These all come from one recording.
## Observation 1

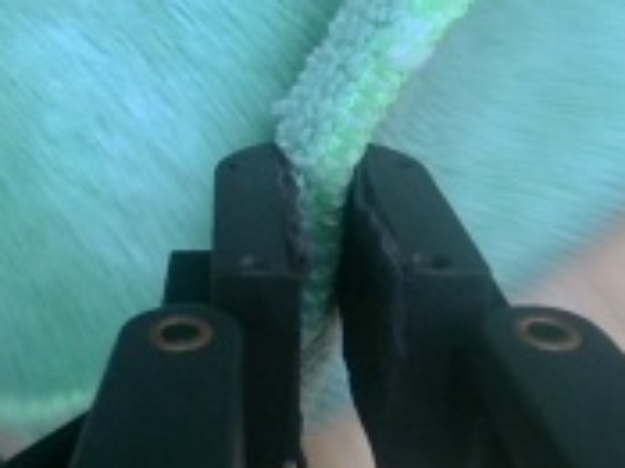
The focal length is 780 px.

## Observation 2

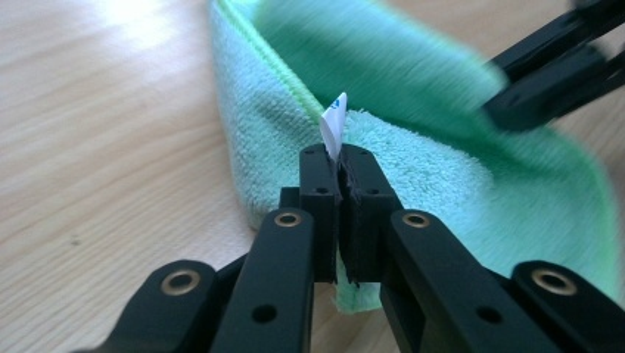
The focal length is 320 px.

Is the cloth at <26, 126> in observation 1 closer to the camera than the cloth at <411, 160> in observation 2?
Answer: yep
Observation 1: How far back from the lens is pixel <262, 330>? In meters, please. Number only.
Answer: 0.079
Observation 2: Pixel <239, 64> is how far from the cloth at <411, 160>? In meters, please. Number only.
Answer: 0.102
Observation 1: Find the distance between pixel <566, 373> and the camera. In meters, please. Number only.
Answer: 0.069
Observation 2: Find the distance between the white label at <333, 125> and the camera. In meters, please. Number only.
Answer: 0.114
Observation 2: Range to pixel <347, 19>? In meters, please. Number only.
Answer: 0.158
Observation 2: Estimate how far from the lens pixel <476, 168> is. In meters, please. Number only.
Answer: 0.175
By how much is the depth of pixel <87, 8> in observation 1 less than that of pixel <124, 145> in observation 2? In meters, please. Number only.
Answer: 0.021
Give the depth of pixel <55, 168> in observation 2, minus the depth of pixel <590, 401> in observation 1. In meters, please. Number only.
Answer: 0.088
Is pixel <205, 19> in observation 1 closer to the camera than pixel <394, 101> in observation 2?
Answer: yep
